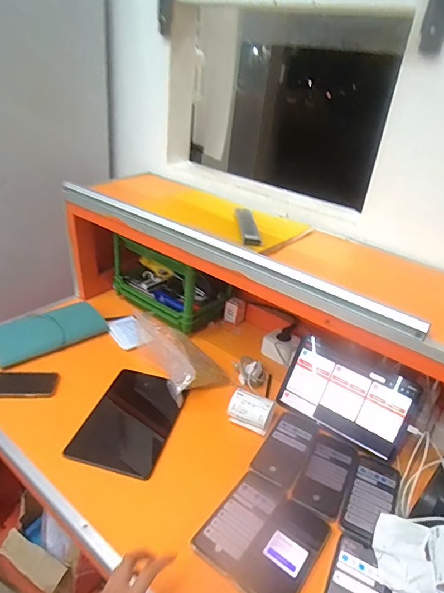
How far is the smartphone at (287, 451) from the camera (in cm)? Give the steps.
Opposite edges: (304, 418), (267, 479)
Actual span parallel to the image plane ≈ 13.8 cm
Span in pixels = sqrt((304 - 267)^2 + (479 - 418)^2) = 71 px
Focal length ≈ 420 px
Depth = focal length * actual span / span in pixels = 420 * 13.8 / 71 = 81.6 cm
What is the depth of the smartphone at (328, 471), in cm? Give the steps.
Opposite edges: (341, 441), (312, 509)
Actual span parallel to the image plane ≈ 13.5 cm
Span in pixels = sqrt((341 - 312)^2 + (509 - 441)^2) = 74 px
Depth = focal length * actual span / span in pixels = 420 * 13.5 / 74 = 76.6 cm
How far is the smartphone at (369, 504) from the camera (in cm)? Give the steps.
Opposite edges: (385, 464), (361, 540)
Actual span parallel to the image plane ≈ 13.9 cm
Span in pixels = sqrt((385 - 361)^2 + (540 - 464)^2) = 80 px
Depth = focal length * actual span / span in pixels = 420 * 13.9 / 80 = 73.0 cm
